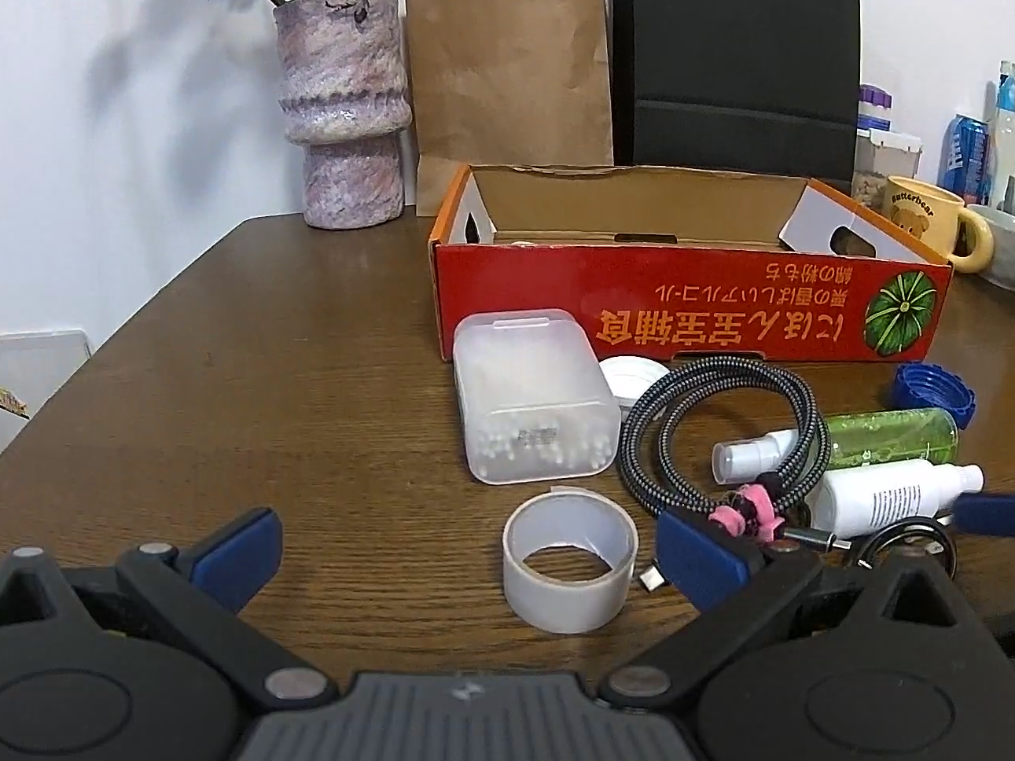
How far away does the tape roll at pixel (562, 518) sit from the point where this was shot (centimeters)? 20.7 centimeters
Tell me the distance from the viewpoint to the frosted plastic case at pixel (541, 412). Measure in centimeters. 23.7 centimeters
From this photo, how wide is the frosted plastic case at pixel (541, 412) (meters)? 0.064 meters
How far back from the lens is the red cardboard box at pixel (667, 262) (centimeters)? 29.6 centimeters
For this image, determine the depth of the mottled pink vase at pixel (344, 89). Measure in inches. 19.8 inches
